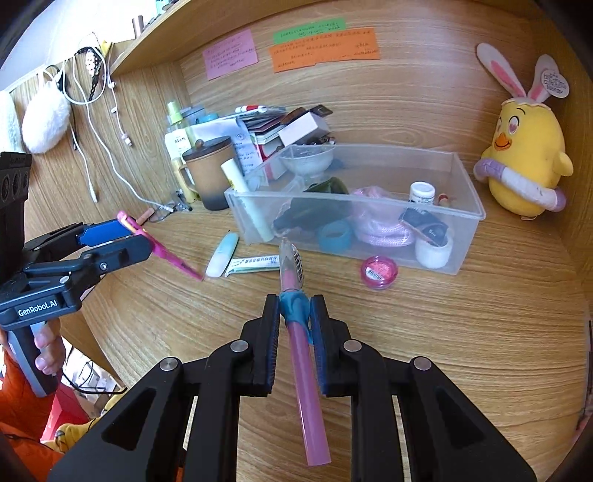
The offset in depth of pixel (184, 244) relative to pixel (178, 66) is -7.0 cm.
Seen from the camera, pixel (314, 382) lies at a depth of 8.3 cm.
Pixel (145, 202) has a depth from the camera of 44.0 cm.
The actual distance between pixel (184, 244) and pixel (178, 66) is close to 48.5 cm.
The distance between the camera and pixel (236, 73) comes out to 39.1 cm.
